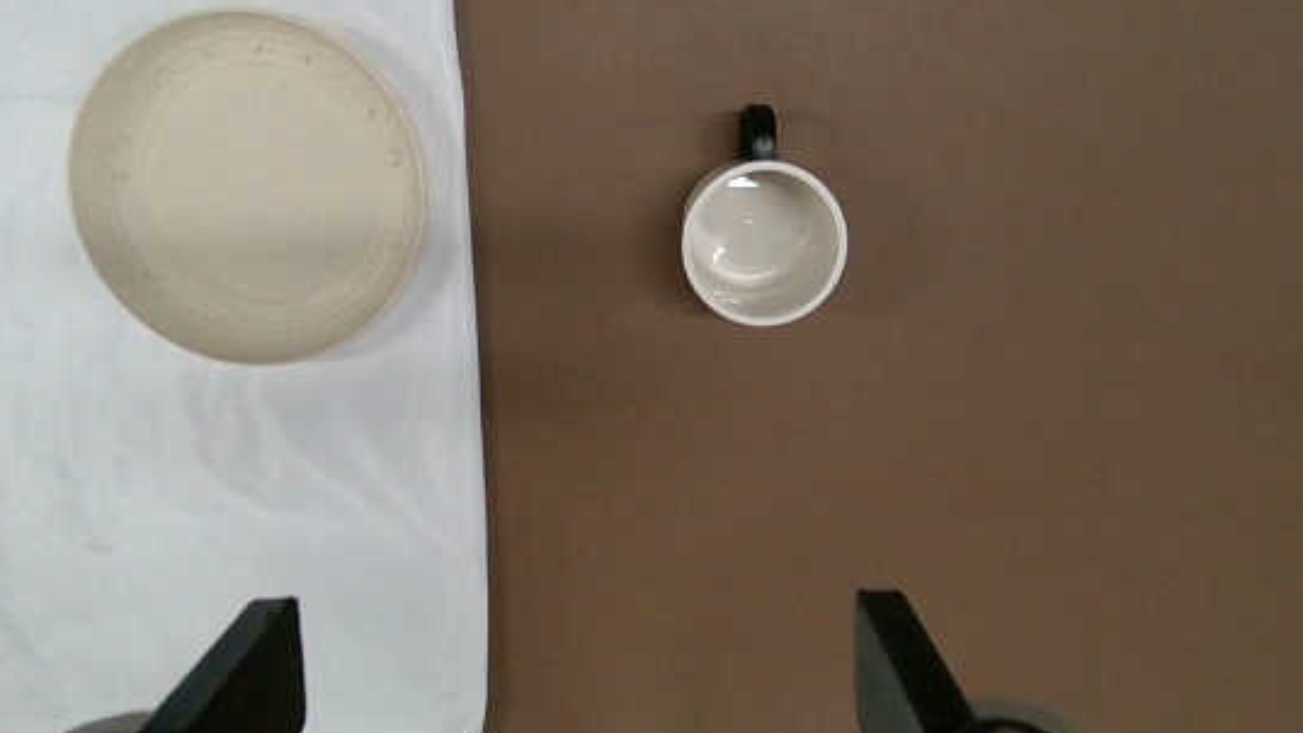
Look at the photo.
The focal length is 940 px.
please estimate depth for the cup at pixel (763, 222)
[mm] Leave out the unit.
619
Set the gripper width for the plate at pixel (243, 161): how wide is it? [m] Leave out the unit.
0.222
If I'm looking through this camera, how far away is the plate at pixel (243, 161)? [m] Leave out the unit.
0.610
